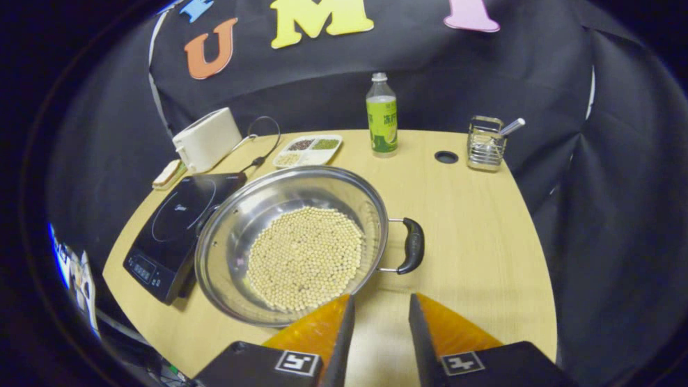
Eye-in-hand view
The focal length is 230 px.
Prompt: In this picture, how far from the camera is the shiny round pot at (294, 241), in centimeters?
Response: 32.8 centimeters

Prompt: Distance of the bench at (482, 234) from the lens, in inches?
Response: 11.2 inches

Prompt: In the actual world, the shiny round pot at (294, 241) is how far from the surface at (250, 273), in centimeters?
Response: 8.9 centimeters

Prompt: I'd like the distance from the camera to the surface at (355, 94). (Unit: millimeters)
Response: 684 millimeters

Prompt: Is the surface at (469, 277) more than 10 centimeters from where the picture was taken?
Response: yes

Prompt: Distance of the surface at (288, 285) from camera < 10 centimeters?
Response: no

